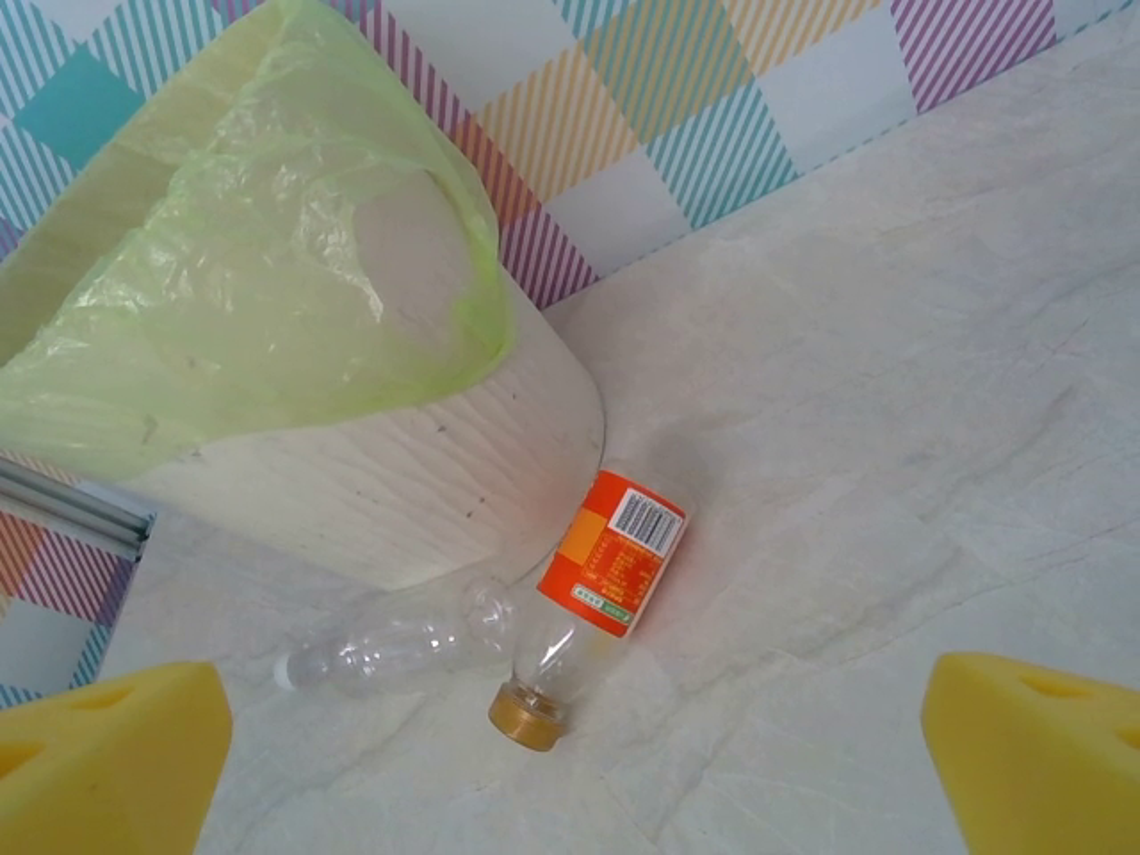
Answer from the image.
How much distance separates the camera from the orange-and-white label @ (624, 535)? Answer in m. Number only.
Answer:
0.366
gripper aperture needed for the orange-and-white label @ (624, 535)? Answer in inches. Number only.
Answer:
2.1
